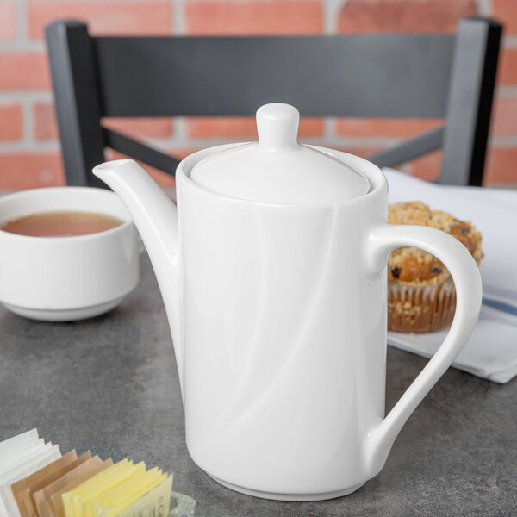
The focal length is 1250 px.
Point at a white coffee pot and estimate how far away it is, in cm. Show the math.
Pixel: (283, 307)
Edges: (259, 110), (335, 496)
Apparent size = √((335 − 259)² + (496 − 110)²) = 393 px
Real size ≈ 18.9 cm
Depth = focal length × real size ÷ apparent size = 1250 × 18.9 ÷ 393 = 60.1 cm
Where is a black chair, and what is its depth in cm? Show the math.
Pixel: (277, 77)
Edges: (53, 87), (491, 87)
Apparent size = 491 − 53 = 438 px
Real size ≈ 37.7 cm
Depth = focal length × real size ÷ apparent size = 1250 × 37.7 ÷ 438 = 107.6 cm
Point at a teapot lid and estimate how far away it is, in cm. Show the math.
Pixel: (278, 166)
Edges: (197, 163), (364, 177)
Apparent size = √((364 − 197)² + (177 − 163)²) = 168 px
Real size ≈ 8.0 cm
Depth = focal length × real size ÷ apparent size = 1250 × 8.0 ÷ 168 = 59.5 cm
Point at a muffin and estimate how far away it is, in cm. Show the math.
Pixel: (424, 271)
Edges: (414, 332), (434, 211)
Apparent size = √((434 − 414)² + (332 − 211)²) = 123 px
Real size ≈ 7.6 cm
Depth = focal length × real size ÷ apparent size = 1250 × 7.6 ÷ 123 = 77.2 cm
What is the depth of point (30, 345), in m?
0.767
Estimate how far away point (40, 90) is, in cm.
140.6
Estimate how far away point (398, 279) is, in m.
0.770
